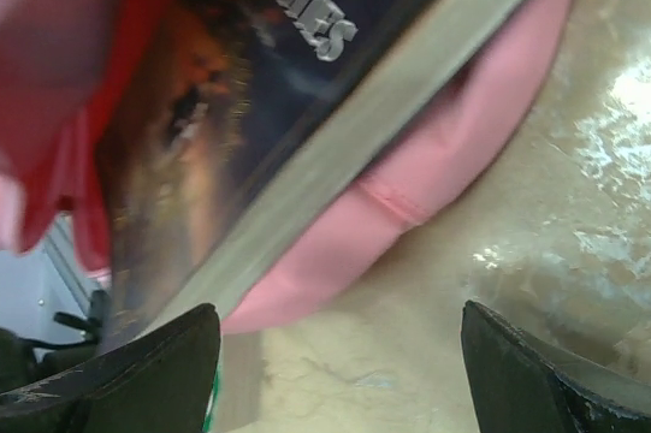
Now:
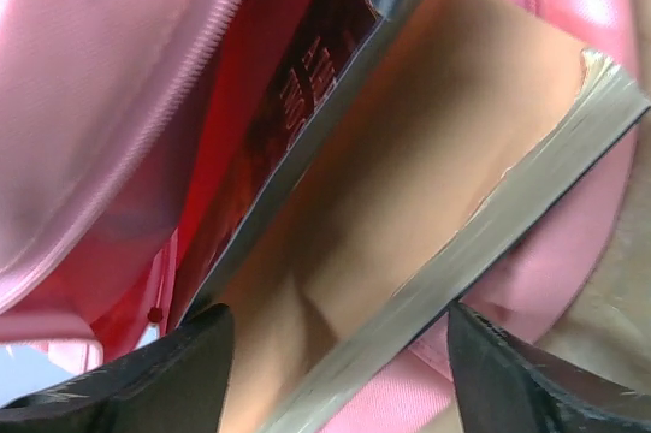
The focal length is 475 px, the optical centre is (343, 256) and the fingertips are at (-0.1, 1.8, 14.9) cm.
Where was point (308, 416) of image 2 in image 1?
[260, 248]
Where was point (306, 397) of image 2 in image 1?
[258, 222]
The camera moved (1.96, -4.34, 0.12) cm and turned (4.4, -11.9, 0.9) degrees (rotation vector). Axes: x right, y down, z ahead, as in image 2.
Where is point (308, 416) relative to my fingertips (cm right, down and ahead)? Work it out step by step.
In image 1: (260, 248)
Lens distortion: small
Corrected for the turn = (260, 248) rotated by (-4.4, 11.9, -0.9) degrees = (360, 285)
Disparity in y = 285 - 416 = -131 px
Pixels from centre = 285 - 256 = 29 px
Depth = (focal length * move down - pixels from centre * move ahead) / disparity = (475 * (-4.34) - 29 * 0.12) / (-131) = (-2061.5 - 3.48) / (-131) = -2064.98 / (-131) = 15.8 cm
Right of the camera = (x - centre x) * depth / focal length = (308 - 343) * 15.8 / 475 = -1.2 cm
Down from the camera = (y - centre y) * depth / focal length = (416 - 256) * 15.8 / 475 = 5.3 cm
Offset = (right, down, depth) - fingertips = (-1.2, 5.3, 15.8) - (-0.1, 1.8, 14.9) = (-1.1, 3.5, 0.9) cm
Between the fingers? no
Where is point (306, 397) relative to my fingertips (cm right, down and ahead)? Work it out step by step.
In image 1: (258, 222)
Lens distortion: small
Corrected for the turn = (258, 222) rotated by (-4.4, 11.9, -0.9) degrees = (357, 259)
Disparity in y = 259 - 397 = -138 px
Pixels from centre = 259 - 256 = 3 px
Depth = (focal length * move down - pixels from centre * move ahead) / disparity = (475 * (-4.34) - 3 * 0.12) / (-138) = (-2061.5 - 0.36) / (-138) = -2061.86 / (-138) = 14.9 cm
Right of the camera = (x - centre x) * depth / focal length = (306 - 343) * 14.9 / 475 = -1.2 cm
Down from the camera = (y - centre y) * depth / focal length = (397 - 256) * 14.9 / 475 = 4.4 cm
Offset = (right, down, depth) - fingertips = (-1.2, 4.4, 14.9) - (-0.1, 1.8, 14.9) = (-1.1, 2.6, 0.0) cm
Between the fingers? maybe
